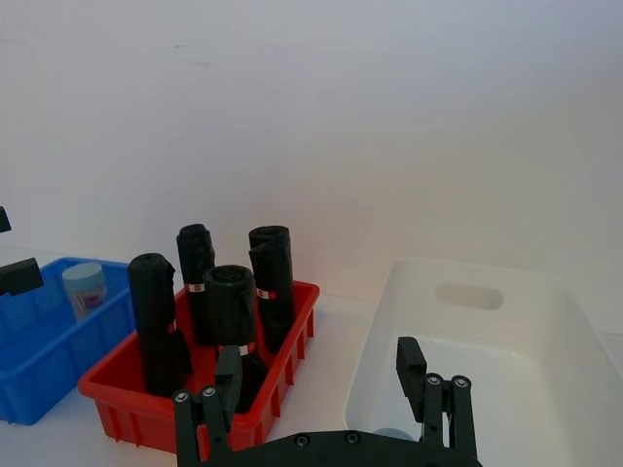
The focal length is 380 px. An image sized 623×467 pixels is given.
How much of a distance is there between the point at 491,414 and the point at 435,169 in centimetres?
29.5

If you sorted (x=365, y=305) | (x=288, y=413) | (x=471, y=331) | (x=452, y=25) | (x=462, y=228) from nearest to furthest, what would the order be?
1. (x=288, y=413)
2. (x=452, y=25)
3. (x=471, y=331)
4. (x=462, y=228)
5. (x=365, y=305)

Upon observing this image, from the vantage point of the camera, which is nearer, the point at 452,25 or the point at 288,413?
the point at 288,413

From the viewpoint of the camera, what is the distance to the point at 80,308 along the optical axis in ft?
1.72

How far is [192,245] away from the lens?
1.467 ft

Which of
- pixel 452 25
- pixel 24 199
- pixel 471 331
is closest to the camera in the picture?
pixel 452 25

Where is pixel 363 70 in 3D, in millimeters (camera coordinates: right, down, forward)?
(68, -209, 487)

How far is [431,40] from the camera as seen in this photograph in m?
0.45

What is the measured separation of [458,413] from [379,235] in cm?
43.9

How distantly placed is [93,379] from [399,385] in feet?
1.03

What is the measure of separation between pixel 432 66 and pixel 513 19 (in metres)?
0.09

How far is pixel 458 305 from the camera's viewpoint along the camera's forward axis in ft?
1.58

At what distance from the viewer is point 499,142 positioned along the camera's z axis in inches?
18.57

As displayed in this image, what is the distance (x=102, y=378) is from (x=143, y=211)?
1.198 feet

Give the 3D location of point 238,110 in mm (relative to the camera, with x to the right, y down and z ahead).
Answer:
(-103, -179, 555)

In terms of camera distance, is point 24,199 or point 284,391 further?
point 24,199

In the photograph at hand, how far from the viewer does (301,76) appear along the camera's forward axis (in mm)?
511

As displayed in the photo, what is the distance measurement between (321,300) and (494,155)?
325 mm

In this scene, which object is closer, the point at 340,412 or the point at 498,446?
the point at 498,446

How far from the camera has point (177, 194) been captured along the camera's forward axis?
0.64 meters

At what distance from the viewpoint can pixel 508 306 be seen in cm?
45.8

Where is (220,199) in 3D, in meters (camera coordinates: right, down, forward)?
(-0.144, -0.055, 0.618)

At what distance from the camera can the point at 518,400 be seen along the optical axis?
0.41 m
